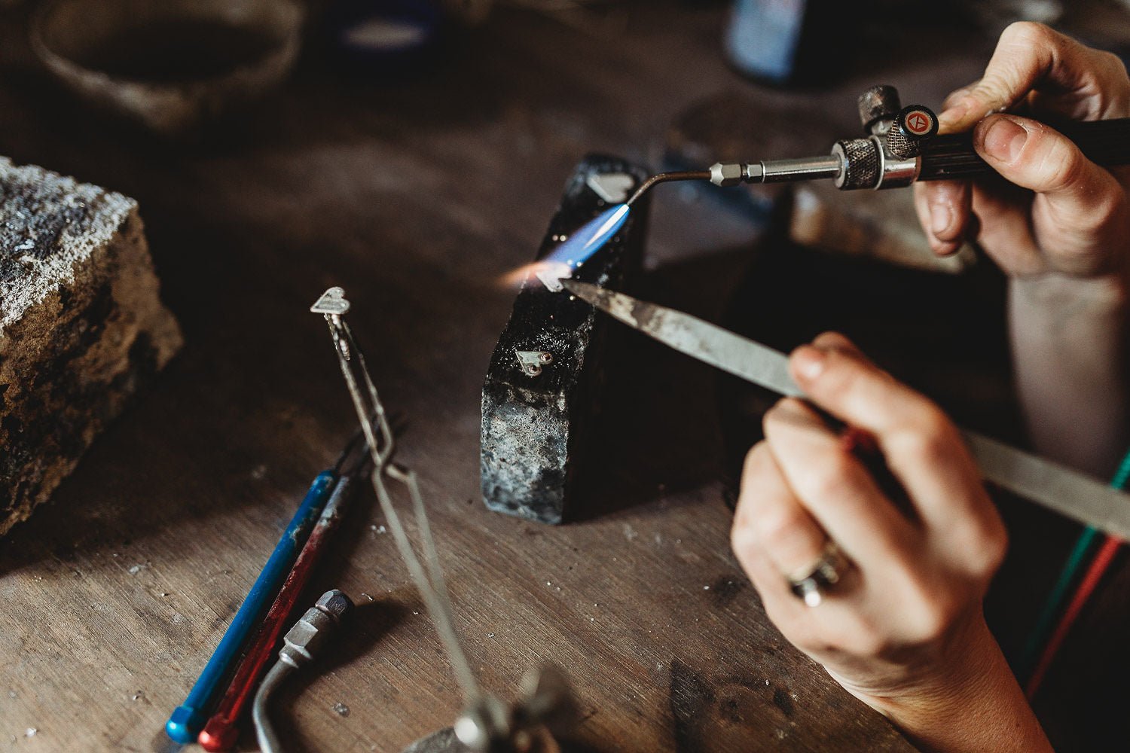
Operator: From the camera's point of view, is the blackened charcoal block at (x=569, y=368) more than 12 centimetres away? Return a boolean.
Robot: True
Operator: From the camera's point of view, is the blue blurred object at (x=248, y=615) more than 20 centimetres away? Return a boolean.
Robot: True
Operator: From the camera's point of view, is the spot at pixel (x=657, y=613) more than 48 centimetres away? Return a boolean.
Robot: False
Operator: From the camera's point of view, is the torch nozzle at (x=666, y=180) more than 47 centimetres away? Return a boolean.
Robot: False
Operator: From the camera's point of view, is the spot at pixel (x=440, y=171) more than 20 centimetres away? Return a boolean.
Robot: True
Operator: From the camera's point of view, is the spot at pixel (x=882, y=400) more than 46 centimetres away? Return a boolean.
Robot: False
